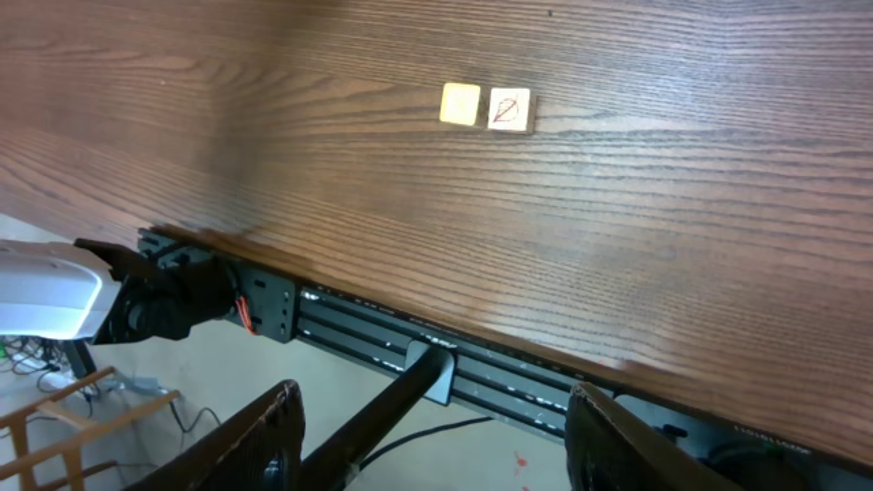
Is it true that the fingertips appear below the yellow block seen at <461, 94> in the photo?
yes
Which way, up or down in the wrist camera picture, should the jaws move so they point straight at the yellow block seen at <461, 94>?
up
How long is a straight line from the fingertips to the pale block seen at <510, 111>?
27.8 centimeters
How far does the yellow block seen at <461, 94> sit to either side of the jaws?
right: 2.1 centimeters
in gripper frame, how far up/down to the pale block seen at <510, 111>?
up: 2.4 centimeters
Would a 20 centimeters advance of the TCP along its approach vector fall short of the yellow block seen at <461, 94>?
yes
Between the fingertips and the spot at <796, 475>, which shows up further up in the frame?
the fingertips
